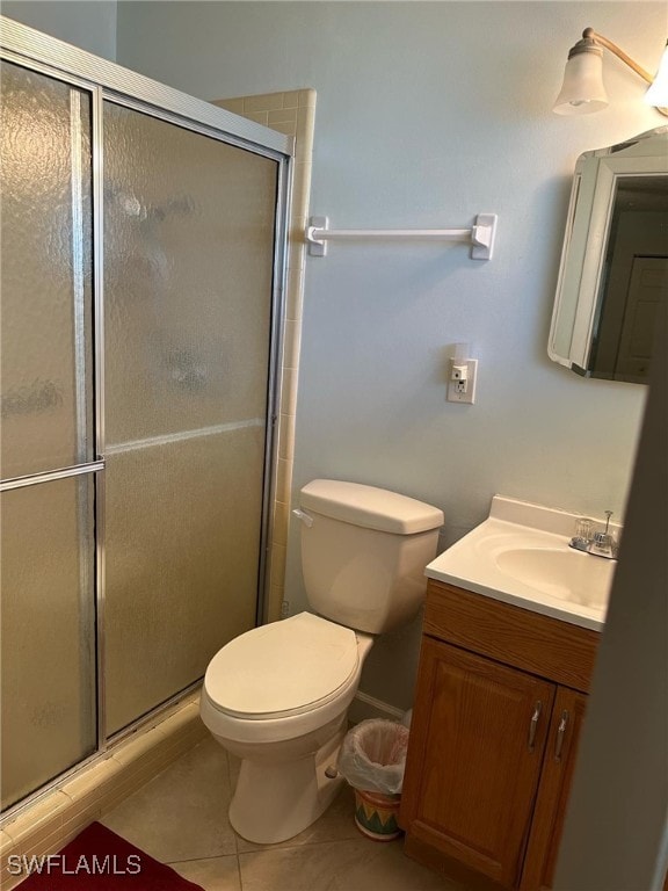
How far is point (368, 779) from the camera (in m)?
1.74
